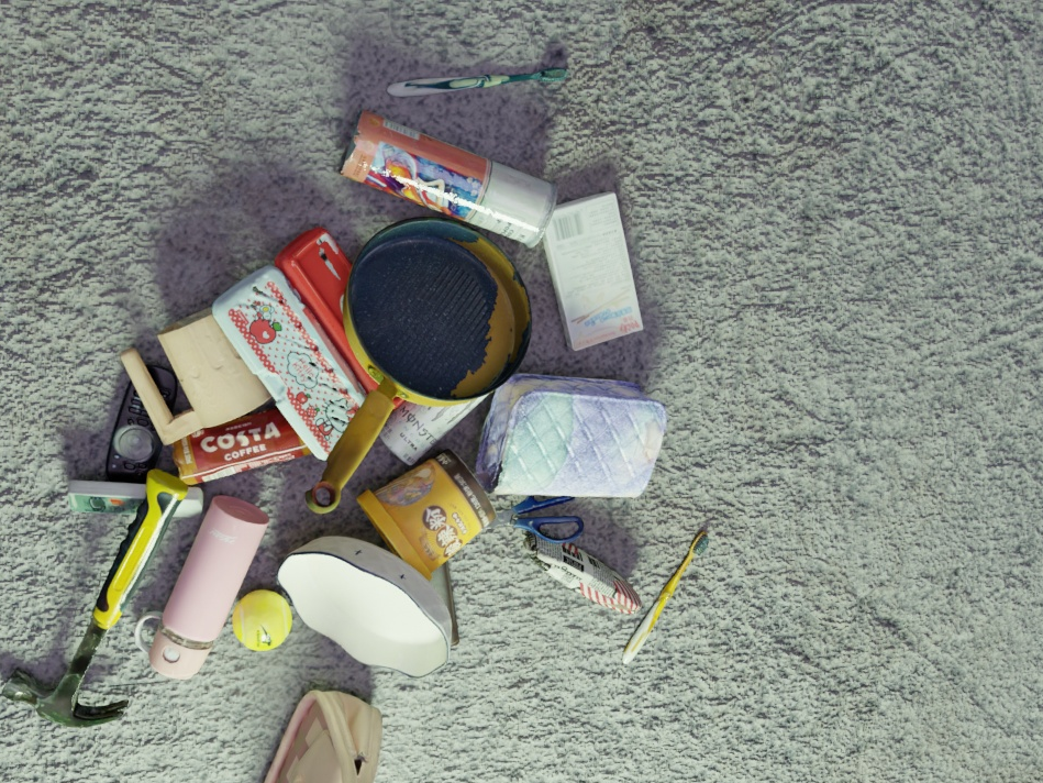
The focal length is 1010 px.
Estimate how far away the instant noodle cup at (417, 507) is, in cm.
109.2
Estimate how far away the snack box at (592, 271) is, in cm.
109.9
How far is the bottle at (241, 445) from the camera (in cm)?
106.1
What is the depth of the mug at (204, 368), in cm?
101.6
